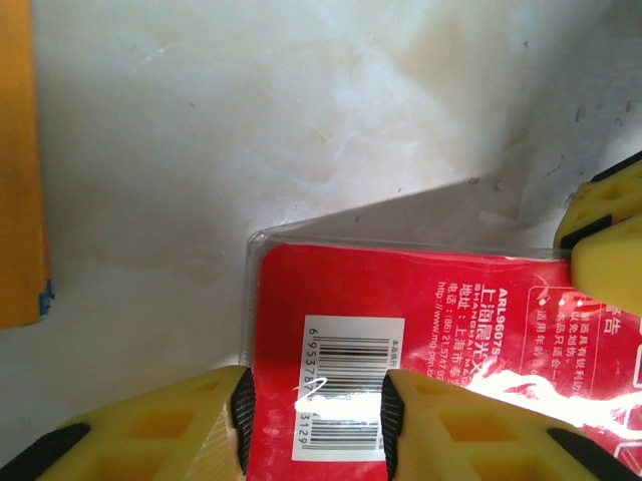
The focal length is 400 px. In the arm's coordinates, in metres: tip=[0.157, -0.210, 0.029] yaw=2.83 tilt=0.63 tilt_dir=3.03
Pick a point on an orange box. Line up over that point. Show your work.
Orange box: pixel (18, 169)
Spot straight below the gripper: (299, 370)
Gap right in the image ≈ -0.048 m
Gap up in the image ≈ 0.054 m
Image right, in the arm's axes = (cos(yaw), sin(yaw)) = (cos(2.83), sin(2.83)) = (-0.952, 0.307)
Image up, in the arm's axes = (-sin(yaw), cos(yaw)) = (-0.307, -0.952)
Move = gap right × image right + gap up × image up = -0.048 × (-0.952, 0.307) + 0.054 × (-0.307, -0.952) = (0.029, -0.066) m
New position = tip + move = (0.157, -0.210) + (0.029, -0.066) = (0.186, -0.276) m
Length of the move = √(0.029² + (-0.066)²) = 0.072 m
Lined up before the move (within 0.02 m)? 0.072 ≥ 0.02, so no
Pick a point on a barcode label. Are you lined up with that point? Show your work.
Barcode label: pixel (353, 386)
Spot straight below the gripper: (299, 370)
Gap right in the image ≈ 0.013 m
Gap up in the image ≈ -0.007 m
Image right, in the arm's axes = (cos(yaw), sin(yaw)) = (cos(2.83), sin(2.83)) = (-0.952, 0.307)
Image up, in the arm's axes = (-sin(yaw), cos(yaw)) = (-0.307, -0.952)
Move = gap right × image right + gap up × image up = 0.013 × (-0.952, 0.307) + (-0.007) × (-0.307, -0.952) = (-0.010, 0.011) m
New position = tip + move = (0.157, -0.210) + (-0.010, 0.011) = (0.147, -0.199) m
Length of the move = √((-0.010)² + 0.011²) = 0.015 m
Lined up (within 0.02 m)? 0.015 < 0.02, so yes
